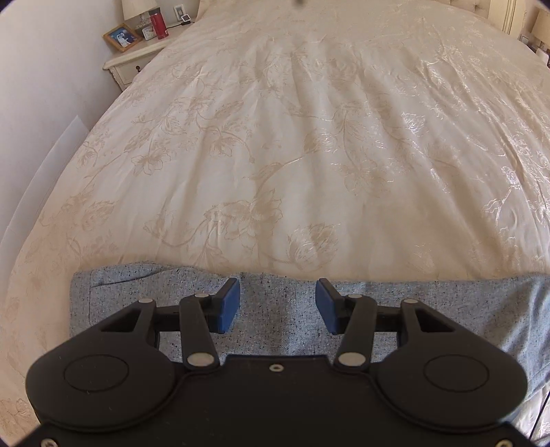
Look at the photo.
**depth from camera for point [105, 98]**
approx. 46 in

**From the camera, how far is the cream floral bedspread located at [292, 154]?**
approx. 15 in

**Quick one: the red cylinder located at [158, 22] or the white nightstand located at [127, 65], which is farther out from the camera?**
the white nightstand

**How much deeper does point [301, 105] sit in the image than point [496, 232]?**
approx. 7 in

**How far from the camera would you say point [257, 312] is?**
approx. 10 in

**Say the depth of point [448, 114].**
approx. 16 in

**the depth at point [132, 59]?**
approx. 41 in

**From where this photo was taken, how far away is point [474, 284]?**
approx. 10 in

